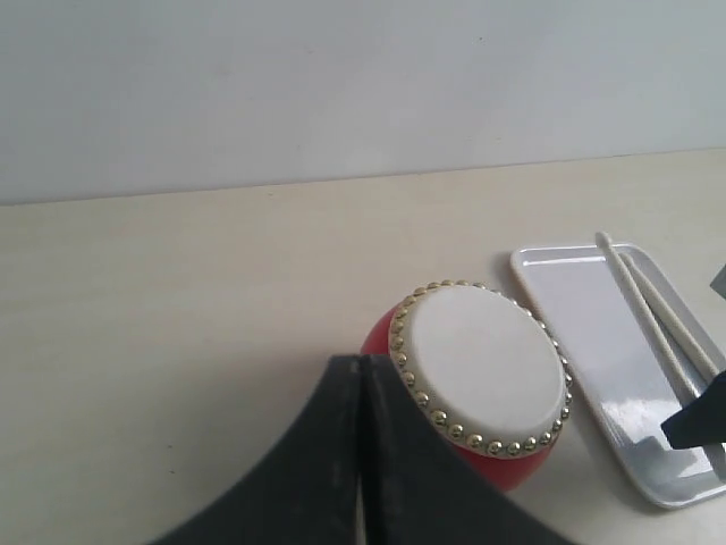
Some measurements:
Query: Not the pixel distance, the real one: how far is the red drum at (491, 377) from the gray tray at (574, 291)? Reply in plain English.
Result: My estimate is 28.0 cm.
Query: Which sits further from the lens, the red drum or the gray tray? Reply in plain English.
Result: My answer is the gray tray.
